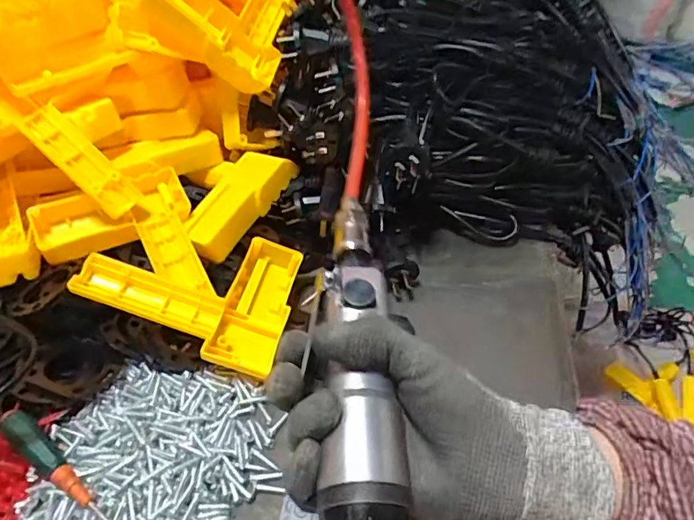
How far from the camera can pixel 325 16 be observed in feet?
1.497

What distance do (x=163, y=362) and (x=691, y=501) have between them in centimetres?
31.6

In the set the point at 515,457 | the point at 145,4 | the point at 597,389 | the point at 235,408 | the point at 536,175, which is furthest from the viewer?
the point at 597,389

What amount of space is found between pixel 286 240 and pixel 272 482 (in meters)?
0.221

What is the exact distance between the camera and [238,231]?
437 millimetres

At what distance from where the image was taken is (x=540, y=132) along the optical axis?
447 millimetres

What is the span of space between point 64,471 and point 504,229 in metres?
0.373

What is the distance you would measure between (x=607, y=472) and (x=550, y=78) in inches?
14.32

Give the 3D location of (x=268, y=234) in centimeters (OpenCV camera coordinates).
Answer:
(-7.1, -2.4, 46.8)

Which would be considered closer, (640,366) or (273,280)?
(273,280)

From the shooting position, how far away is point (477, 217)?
0.465 m

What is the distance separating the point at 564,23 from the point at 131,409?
1.718 ft

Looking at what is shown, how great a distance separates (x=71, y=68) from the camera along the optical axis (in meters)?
0.415

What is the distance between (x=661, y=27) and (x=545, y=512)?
2.408 m

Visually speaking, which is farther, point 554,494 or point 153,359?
point 153,359

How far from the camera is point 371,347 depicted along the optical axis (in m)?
0.243

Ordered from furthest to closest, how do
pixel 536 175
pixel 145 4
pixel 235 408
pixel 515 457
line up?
pixel 536 175
pixel 145 4
pixel 235 408
pixel 515 457

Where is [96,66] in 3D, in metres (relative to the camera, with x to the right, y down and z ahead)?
(-0.209, -0.162, 0.432)

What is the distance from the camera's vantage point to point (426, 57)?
438 mm

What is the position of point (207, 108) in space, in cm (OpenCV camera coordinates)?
(-13.2, -14.3, 48.6)

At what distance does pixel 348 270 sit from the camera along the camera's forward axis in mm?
297

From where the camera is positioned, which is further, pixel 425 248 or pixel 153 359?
pixel 425 248

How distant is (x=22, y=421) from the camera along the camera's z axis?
0.300 meters
